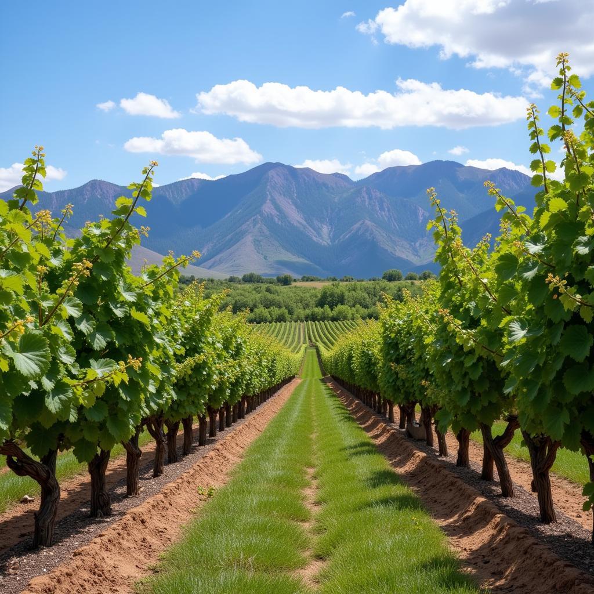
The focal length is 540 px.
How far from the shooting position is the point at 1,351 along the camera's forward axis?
456cm

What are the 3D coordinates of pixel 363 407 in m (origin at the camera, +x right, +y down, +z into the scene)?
(4.37, 7.22, 35.12)

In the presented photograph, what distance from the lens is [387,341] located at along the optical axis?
19703 mm

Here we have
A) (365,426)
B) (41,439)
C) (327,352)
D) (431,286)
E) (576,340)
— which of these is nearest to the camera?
(576,340)

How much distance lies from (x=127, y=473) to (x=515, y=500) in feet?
23.6

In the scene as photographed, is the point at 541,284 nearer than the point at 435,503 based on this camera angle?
Yes

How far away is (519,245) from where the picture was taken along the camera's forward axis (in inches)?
211

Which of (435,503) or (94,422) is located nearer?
(94,422)

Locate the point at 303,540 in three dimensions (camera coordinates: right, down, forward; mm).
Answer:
(99, 3622, 8008)

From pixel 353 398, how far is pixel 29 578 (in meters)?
39.3

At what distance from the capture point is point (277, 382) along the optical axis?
49062 millimetres

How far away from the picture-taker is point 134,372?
7648 millimetres

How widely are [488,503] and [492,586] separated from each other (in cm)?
262

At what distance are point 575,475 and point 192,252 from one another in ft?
32.3

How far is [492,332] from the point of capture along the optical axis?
8430mm

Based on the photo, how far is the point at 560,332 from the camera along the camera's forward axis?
17.1 feet

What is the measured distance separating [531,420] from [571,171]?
284 centimetres

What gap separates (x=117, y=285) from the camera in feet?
25.2

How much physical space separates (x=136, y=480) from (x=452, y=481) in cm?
616

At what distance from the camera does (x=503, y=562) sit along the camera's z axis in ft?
21.6

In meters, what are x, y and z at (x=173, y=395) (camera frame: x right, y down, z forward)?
(-2.64, 2.10, 11.48)

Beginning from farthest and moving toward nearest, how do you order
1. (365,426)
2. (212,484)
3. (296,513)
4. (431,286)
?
(365,426) → (431,286) → (212,484) → (296,513)

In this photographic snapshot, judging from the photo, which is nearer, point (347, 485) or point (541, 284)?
point (541, 284)
